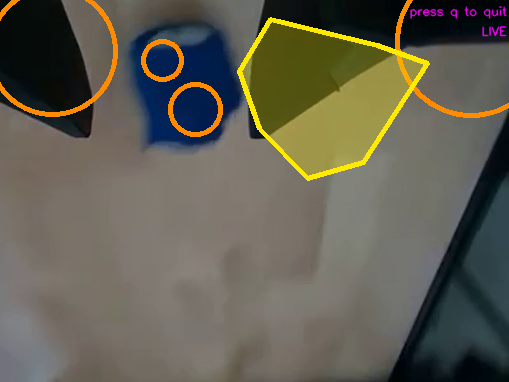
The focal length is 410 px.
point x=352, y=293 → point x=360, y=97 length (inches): 8.6
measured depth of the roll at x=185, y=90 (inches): 8.2
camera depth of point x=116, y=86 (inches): 9.5
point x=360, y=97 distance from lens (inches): 10.8
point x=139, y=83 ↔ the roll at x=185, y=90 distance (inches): 0.9
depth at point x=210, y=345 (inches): 17.6
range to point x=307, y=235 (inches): 13.9
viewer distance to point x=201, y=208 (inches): 12.4
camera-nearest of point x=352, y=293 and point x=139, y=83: point x=139, y=83
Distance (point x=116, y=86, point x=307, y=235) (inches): 7.7
